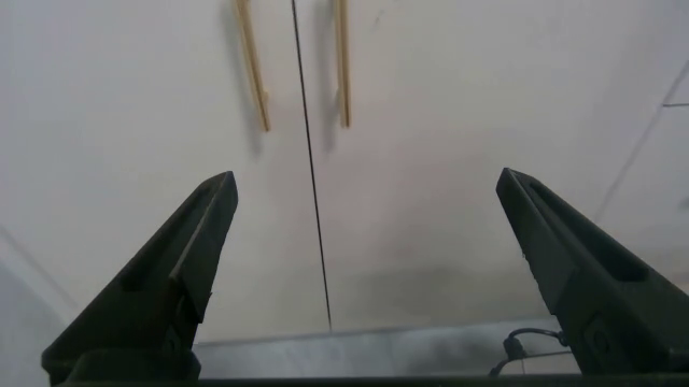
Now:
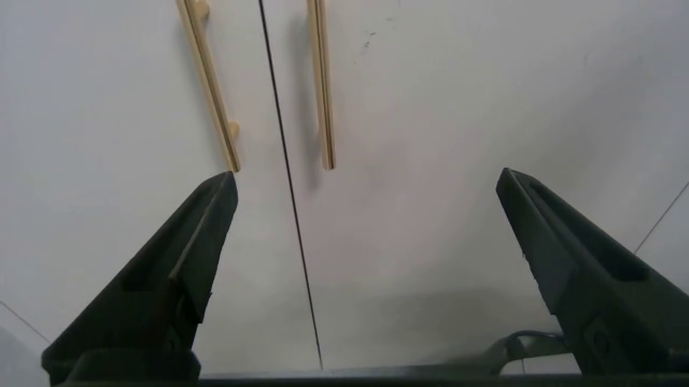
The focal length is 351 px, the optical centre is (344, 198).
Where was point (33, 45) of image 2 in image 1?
[108, 22]
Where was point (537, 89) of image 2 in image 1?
[511, 57]
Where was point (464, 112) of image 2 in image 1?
[453, 77]
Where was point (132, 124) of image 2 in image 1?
[180, 91]
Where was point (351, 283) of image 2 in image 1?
[358, 242]
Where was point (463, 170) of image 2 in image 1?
[453, 130]
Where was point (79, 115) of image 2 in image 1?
[135, 83]
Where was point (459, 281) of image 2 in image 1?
[452, 238]
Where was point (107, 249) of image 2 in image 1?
[143, 212]
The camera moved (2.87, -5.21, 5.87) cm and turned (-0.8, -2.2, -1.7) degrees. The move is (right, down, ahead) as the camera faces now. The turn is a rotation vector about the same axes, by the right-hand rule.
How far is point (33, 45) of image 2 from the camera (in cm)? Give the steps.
Match in image 1: (108, 22)
Lens distortion: too large to triangulate
Depth ≈ 23.0 cm
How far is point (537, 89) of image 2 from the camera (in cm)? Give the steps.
Match in image 1: (511, 57)
Lens distortion: small
Corrected for the turn = (511, 57) rotated by (0.8, 2.2, 1.7) degrees = (533, 54)
Shift in y = 54 − 89 = -35 px
Pixels from centre = 54 − 198 = -144 px
Depth = (focal length × move down − pixels from centre × move ahead) / shift = (351 × (-5.21) − (-144) × 5.87) / (-35) = (-1828.71 − (-845.28)) / (-35) = -983.43 / (-35) = 28.1 cm
